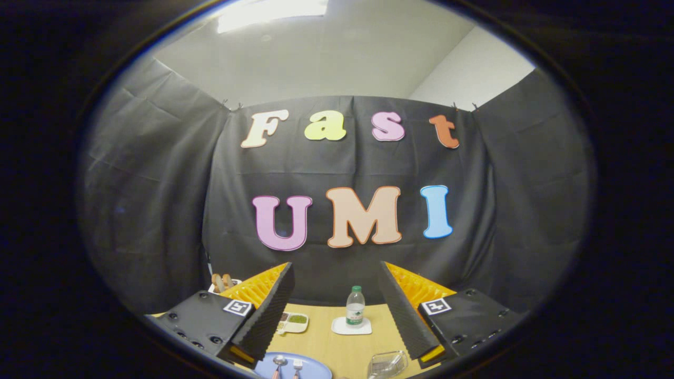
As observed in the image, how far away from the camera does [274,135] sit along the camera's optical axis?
3.036 ft

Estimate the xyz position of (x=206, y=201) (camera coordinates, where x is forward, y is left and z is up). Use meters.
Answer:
(0.831, 0.825, -0.035)

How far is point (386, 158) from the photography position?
0.853m

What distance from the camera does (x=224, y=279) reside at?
438 mm

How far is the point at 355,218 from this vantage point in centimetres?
78.3

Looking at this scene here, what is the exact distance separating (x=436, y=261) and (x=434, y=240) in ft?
0.420

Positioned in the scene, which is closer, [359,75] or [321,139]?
[321,139]

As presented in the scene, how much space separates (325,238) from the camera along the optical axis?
77.2 cm

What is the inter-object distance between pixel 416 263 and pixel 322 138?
0.892 metres

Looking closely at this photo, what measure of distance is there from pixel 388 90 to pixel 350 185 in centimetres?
227.5

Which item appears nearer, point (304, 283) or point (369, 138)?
point (304, 283)

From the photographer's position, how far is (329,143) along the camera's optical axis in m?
0.892

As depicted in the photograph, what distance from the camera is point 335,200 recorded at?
0.807 meters

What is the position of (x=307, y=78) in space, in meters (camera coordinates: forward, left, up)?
(1.798, 0.447, 1.865)

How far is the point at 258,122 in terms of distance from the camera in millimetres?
964

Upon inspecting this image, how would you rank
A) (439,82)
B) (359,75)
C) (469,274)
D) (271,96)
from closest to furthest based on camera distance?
(469,274)
(439,82)
(359,75)
(271,96)

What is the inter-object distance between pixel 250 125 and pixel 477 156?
149.5 centimetres
